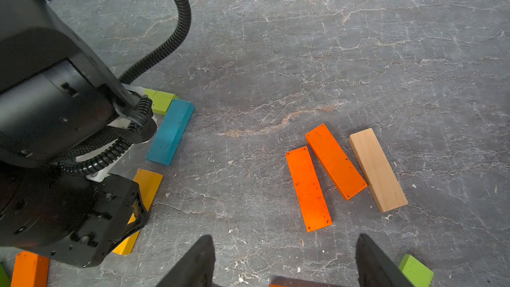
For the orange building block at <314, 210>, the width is 0.029 m.
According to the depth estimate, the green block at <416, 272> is 0.210 m from the camera.
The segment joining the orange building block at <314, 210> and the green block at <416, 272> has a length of 0.111 m.
